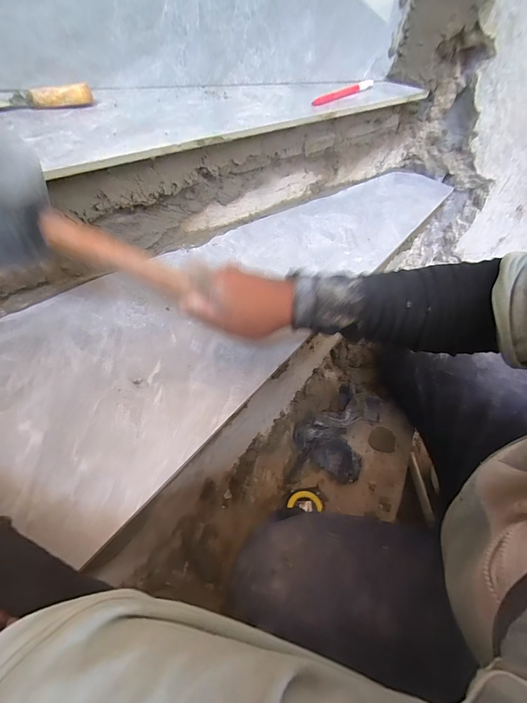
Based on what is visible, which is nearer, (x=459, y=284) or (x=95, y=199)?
(x=459, y=284)

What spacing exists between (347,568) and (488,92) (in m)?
0.734

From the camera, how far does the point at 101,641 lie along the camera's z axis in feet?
0.484

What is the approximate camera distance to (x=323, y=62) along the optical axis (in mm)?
512

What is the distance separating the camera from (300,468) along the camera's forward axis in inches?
22.70

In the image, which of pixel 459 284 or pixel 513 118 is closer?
pixel 459 284

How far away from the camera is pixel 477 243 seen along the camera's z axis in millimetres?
763

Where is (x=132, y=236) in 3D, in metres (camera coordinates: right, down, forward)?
(-0.188, -0.165, 0.450)

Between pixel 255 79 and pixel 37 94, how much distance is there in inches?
12.18

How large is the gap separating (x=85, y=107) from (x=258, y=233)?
11.28 inches

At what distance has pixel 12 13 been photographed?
38.6 centimetres

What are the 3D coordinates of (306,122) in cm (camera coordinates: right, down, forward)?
(6.1, -32.7, 44.7)

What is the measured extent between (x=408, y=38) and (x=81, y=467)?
74.7 cm

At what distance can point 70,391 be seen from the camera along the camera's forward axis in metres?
0.357

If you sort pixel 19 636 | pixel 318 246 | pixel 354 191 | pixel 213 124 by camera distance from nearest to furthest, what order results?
pixel 19 636 < pixel 213 124 < pixel 318 246 < pixel 354 191

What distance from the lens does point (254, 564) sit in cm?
33.3

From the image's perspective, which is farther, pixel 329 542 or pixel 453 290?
pixel 329 542

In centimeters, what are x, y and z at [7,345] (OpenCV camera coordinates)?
(-31.2, -0.7, 38.3)

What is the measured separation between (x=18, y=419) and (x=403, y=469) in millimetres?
599

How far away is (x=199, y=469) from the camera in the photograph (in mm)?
459

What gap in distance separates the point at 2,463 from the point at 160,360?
7.15 inches

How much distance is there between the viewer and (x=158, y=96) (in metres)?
0.461

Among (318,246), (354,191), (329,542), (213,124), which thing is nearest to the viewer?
(329,542)
